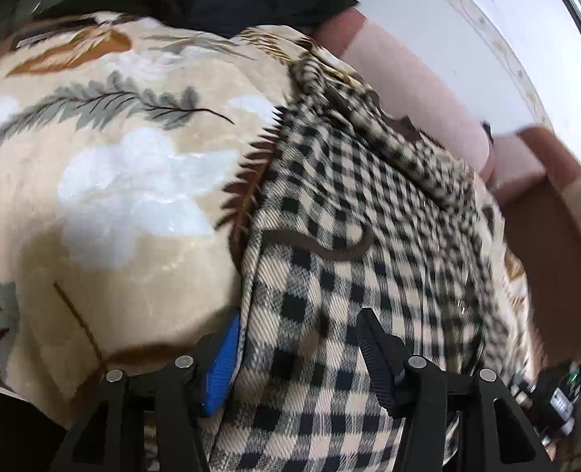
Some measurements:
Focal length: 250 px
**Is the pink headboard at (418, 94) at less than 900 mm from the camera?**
yes

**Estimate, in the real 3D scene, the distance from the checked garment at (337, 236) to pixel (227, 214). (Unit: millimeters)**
84

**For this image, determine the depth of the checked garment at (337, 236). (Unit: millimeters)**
187

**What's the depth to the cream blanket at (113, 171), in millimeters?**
116

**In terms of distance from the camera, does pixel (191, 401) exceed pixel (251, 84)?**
no

